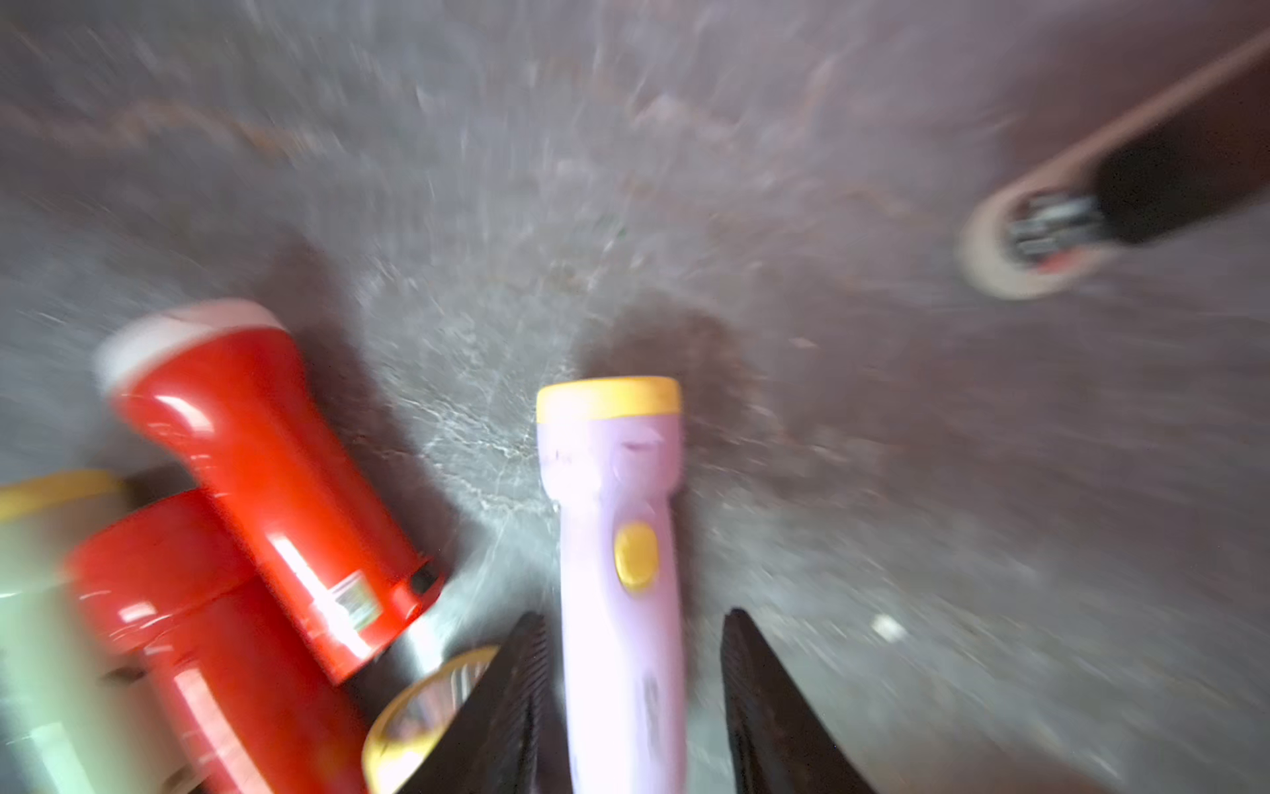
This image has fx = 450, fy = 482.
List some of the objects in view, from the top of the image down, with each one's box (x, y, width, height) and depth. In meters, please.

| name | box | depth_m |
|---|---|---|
| red flashlight | [97, 299, 345, 385] | 0.137 |
| yellow round object | [537, 376, 145, 47] | 0.127 |
| red flashlight | [68, 490, 298, 304] | 0.136 |
| yellow round object | [614, 522, 45, 72] | 0.126 |
| yellow round object | [362, 646, 137, 148] | 0.126 |

